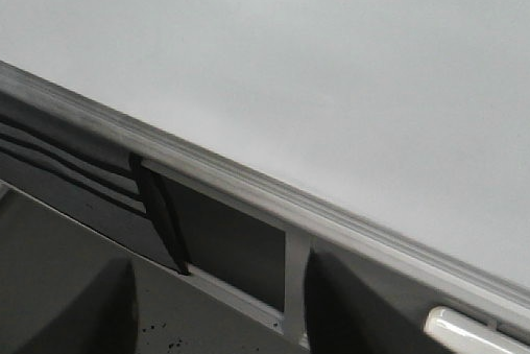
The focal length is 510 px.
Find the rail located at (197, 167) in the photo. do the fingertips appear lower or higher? In the photo, the fingertips appear lower than the rail located at (197, 167).
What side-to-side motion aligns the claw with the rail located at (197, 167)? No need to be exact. 0.01 meters left, approximately.
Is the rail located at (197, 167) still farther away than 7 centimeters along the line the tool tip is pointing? Yes
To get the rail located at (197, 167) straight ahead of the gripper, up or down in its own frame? Move the gripper down.
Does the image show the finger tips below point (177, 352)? No.
